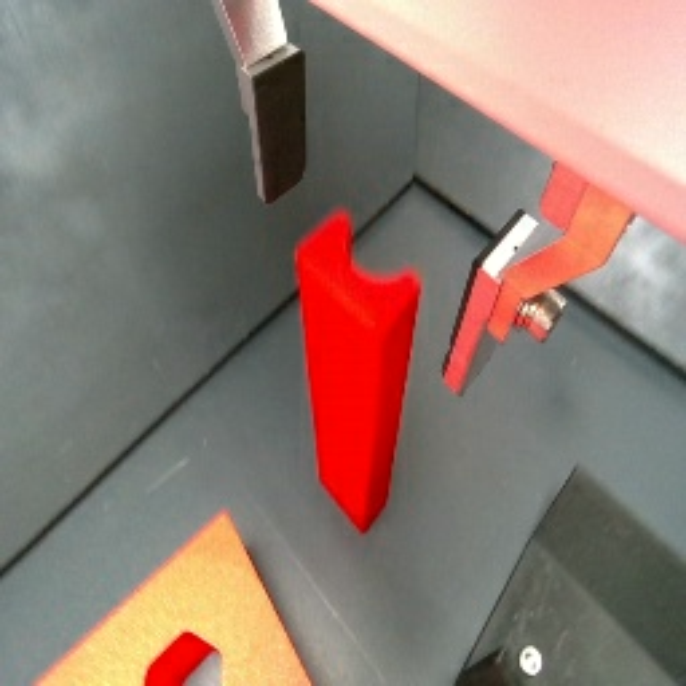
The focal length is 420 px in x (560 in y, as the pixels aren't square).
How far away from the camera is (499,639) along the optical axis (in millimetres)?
218

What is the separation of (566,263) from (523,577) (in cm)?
18.6

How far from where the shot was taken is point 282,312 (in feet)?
1.078

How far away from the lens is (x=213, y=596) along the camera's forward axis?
0.190 metres

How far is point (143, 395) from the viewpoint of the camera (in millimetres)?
274

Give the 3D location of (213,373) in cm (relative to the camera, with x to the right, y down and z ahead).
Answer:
(-8.9, 1.5, 30.4)

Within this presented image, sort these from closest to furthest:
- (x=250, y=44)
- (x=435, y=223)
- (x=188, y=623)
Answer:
(x=250, y=44), (x=188, y=623), (x=435, y=223)

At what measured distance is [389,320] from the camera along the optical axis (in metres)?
0.132

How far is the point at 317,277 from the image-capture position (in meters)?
0.142

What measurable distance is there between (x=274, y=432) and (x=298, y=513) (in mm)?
45

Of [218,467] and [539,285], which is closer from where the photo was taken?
[539,285]

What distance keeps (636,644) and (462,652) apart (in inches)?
3.49

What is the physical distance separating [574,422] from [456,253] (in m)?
0.135

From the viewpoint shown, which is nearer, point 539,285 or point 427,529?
point 539,285

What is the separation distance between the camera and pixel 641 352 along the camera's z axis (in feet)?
1.001

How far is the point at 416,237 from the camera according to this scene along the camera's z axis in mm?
364

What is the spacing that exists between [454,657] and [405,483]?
76mm

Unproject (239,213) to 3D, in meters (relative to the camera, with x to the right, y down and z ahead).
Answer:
(-0.069, -0.072, 0.303)

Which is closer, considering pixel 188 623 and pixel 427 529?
pixel 188 623

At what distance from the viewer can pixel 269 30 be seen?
0.126 metres

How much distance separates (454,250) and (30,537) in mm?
334

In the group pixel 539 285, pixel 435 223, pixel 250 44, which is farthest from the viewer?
pixel 435 223

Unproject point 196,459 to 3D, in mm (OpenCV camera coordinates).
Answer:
(-91, 56, 275)
